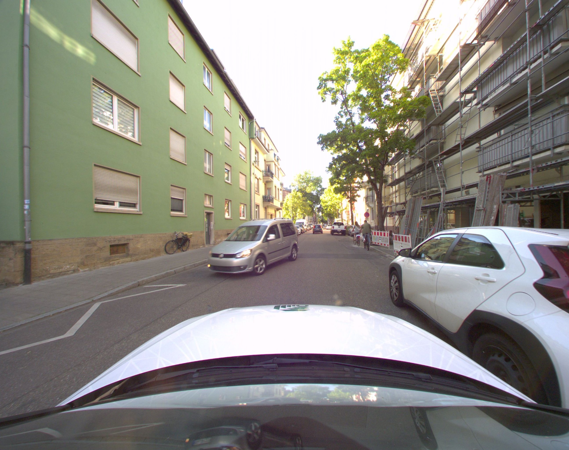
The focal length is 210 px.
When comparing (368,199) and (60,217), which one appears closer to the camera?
(60,217)

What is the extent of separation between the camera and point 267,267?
7.04m

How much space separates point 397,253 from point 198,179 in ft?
42.8

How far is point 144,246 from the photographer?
9.33 m

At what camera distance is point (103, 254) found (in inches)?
299

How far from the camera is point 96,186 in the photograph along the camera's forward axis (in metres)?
7.54

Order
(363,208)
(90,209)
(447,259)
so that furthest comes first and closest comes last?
(363,208) → (90,209) → (447,259)

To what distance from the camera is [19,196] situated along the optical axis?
18.3 ft

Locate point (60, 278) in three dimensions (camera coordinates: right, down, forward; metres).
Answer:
(-6.58, 1.56, 6.15)

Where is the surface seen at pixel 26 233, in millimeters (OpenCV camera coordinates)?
(-6949, 263, 5647)

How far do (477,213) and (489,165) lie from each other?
2.80m

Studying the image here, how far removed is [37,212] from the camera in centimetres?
588

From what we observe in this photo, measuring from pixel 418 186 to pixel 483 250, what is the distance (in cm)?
1455

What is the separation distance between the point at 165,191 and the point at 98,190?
313cm

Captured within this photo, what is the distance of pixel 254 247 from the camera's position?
21.8 ft

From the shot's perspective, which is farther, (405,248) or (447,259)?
(405,248)

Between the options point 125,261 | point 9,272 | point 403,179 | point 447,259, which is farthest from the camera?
point 403,179

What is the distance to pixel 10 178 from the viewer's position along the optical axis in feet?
18.4

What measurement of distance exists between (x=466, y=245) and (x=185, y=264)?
8963 millimetres

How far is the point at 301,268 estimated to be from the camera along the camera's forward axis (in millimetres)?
7522

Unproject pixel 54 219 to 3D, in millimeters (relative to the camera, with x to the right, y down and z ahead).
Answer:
(-6877, -129, 6246)

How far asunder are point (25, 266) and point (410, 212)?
15.7m
